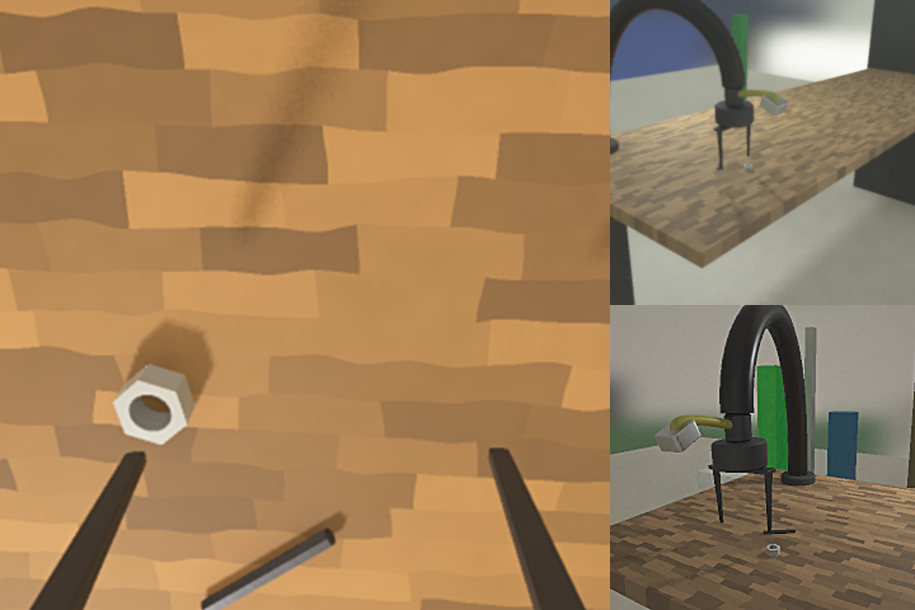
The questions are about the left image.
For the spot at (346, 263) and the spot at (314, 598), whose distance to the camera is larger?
the spot at (314, 598)
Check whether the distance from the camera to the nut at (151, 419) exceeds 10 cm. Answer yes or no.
yes
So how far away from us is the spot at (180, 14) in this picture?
16.8 cm
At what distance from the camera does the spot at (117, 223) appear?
19.2 cm
